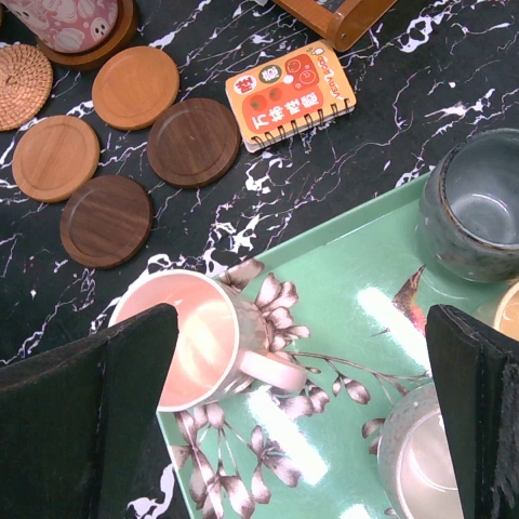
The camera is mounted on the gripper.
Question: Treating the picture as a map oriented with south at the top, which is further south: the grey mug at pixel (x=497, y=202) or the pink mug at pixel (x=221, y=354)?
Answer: the grey mug

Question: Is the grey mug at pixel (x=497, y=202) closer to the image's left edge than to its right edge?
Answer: no

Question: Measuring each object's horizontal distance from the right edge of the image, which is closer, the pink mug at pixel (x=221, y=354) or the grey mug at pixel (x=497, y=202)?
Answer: the grey mug

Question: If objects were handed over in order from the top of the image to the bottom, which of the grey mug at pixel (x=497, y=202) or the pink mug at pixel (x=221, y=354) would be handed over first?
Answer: the grey mug

